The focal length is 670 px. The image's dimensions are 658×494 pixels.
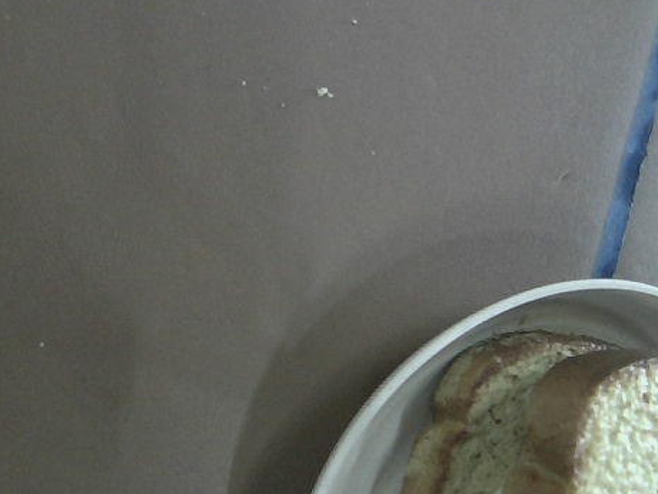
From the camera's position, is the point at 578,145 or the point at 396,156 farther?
the point at 578,145

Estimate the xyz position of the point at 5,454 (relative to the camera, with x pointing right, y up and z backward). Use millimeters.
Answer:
(-88, -57, -180)

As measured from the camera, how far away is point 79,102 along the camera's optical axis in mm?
178

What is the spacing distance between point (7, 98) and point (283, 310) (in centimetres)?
9.7

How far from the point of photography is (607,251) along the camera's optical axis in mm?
244

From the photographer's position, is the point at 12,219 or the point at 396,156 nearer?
the point at 12,219

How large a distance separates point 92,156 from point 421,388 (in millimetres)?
119

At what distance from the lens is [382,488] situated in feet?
0.675

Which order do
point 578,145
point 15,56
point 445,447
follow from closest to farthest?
point 15,56, point 445,447, point 578,145

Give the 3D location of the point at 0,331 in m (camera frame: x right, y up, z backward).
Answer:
(-0.088, -0.023, -0.177)

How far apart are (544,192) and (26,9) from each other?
0.171 meters

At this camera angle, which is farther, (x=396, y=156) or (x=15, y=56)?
(x=396, y=156)

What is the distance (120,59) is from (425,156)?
0.320ft

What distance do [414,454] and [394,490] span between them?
13 mm

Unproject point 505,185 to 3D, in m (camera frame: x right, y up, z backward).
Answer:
(0.060, 0.021, -0.227)

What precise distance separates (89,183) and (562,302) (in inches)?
5.87

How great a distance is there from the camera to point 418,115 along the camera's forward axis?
21.3 cm

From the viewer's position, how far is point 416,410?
0.208m

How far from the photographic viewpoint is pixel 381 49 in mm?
207

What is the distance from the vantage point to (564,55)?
23.0 centimetres

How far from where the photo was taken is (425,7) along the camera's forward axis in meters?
0.211

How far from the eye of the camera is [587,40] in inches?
9.18

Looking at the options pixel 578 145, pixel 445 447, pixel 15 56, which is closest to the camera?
pixel 15 56
